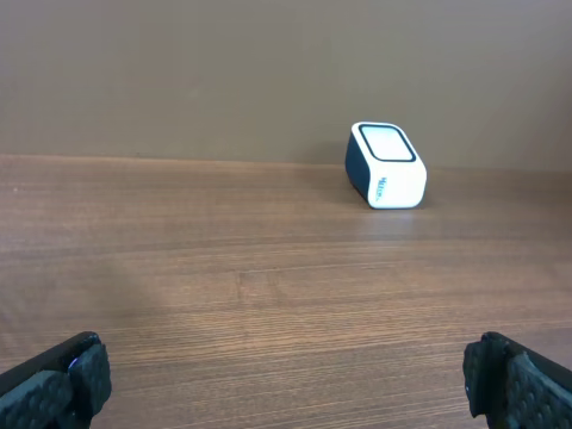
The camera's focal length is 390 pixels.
The point at [78, 310] has a depth from the camera of 12.7 inches.
The distance between the camera and the point at [343, 36] comes out to 22.2 inches.
From where the picture was taken, the point at [485, 186] is about 26.1 inches away.
From the lens, the point at [342, 292] is about 15.1 inches away.
Going straight from the point at [201, 272] to the point at [342, 292] covers 5.5 inches.
